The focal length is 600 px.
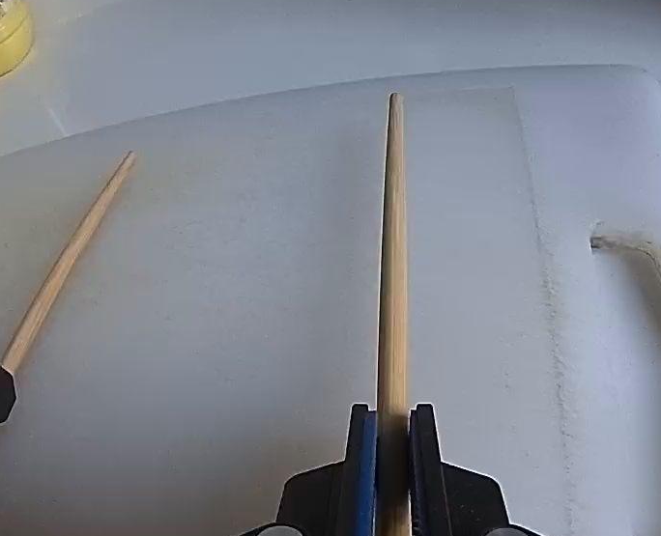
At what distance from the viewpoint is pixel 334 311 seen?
173 mm

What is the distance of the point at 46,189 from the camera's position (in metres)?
0.257

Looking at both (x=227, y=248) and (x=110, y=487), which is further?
(x=227, y=248)

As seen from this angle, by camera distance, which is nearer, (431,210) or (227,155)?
(431,210)

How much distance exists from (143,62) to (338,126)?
17.4 centimetres

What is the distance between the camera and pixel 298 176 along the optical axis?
213mm

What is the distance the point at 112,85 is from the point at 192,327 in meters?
0.209

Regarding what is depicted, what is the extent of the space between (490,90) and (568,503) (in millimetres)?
158

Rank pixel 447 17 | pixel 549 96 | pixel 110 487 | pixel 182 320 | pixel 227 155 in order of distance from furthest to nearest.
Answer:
pixel 447 17 → pixel 227 155 → pixel 549 96 → pixel 182 320 → pixel 110 487

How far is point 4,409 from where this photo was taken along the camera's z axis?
16.0cm

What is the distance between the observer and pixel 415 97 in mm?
227

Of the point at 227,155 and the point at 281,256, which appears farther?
the point at 227,155

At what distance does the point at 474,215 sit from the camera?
0.183m

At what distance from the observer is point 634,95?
0.662ft

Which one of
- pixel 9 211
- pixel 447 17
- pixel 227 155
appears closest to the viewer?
pixel 227 155

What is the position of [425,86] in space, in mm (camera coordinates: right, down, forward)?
(37, -73, 230)

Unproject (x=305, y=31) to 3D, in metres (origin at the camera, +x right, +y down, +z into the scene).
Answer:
(-0.015, -0.128, 0.304)

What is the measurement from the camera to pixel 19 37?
15.71 inches

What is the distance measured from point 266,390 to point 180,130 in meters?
0.139

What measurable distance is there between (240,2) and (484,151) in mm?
229

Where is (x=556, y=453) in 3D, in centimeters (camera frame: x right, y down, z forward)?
(5.4, 4.5, 13.2)

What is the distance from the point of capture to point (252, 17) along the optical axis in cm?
33.2

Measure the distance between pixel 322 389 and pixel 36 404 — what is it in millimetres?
101
